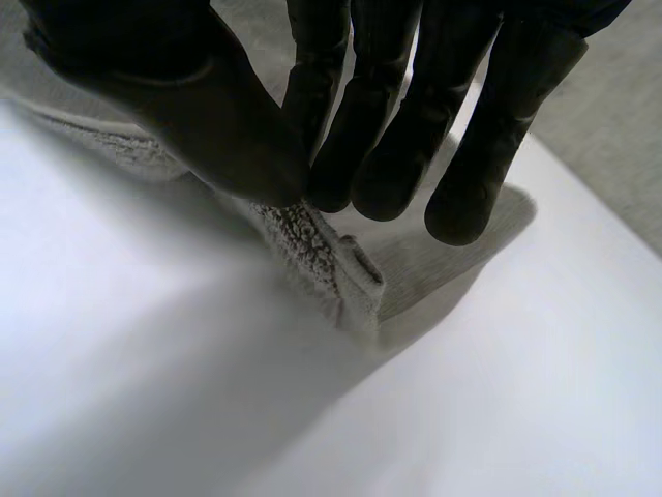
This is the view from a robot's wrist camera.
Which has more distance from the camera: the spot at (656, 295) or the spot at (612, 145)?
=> the spot at (612, 145)
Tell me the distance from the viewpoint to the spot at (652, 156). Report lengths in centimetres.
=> 53.5 cm
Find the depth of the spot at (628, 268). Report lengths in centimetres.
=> 48.0 cm
